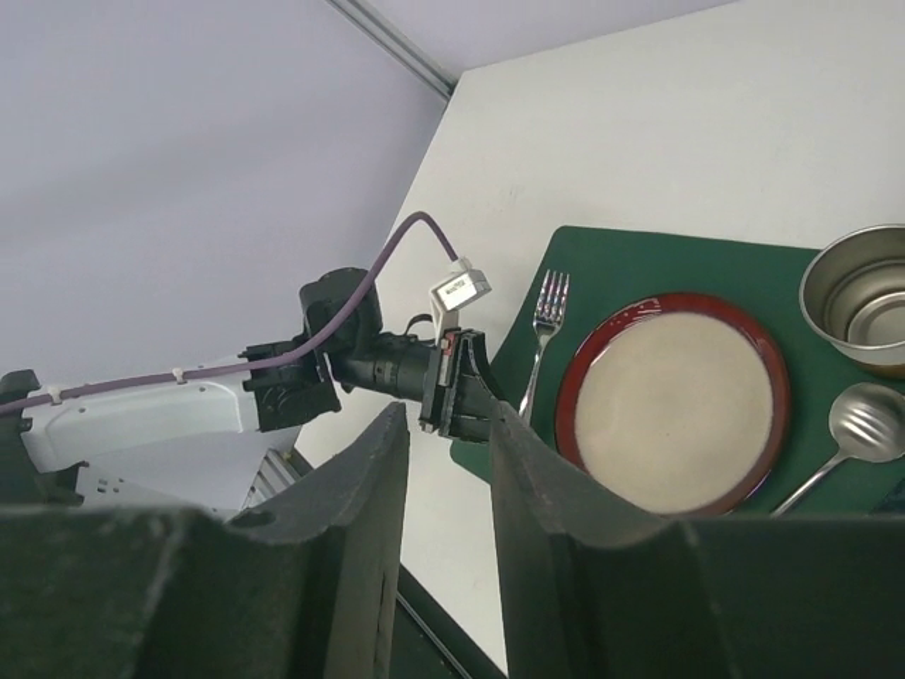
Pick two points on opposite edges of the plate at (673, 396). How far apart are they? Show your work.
Physical span ≈ 19.3 cm
Edge pixels: (583, 344), (775, 459)
Span in the image = √((775 - 583)² + (459 - 344)²) = 224 px
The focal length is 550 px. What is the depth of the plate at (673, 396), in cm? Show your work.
Depth = focal length · physical span / span in the image = 550 · 19.3 / 224 = 47.4 cm
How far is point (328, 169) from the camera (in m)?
0.92
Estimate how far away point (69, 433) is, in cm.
45.4
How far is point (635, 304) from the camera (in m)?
0.50
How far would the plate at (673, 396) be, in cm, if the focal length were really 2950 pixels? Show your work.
Depth = focal length · physical span / span in the image = 2950 · 19.3 / 224 = 254.2 cm
